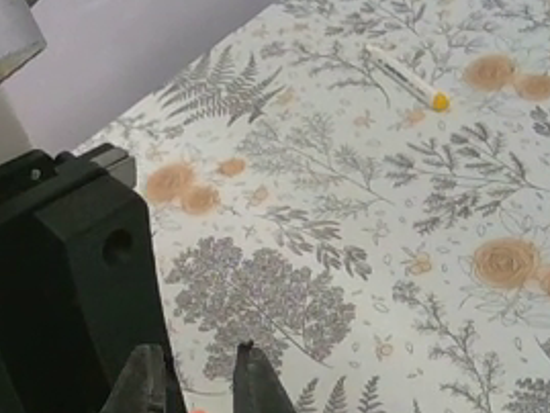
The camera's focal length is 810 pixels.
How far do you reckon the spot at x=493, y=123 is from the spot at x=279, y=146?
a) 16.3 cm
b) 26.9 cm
a
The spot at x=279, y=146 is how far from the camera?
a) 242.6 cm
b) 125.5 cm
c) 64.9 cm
c
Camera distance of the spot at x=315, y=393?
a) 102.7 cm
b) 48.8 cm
b
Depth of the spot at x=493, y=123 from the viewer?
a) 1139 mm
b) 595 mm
b
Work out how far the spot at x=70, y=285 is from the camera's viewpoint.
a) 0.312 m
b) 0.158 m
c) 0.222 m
b
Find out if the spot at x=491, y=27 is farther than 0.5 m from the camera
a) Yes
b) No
a
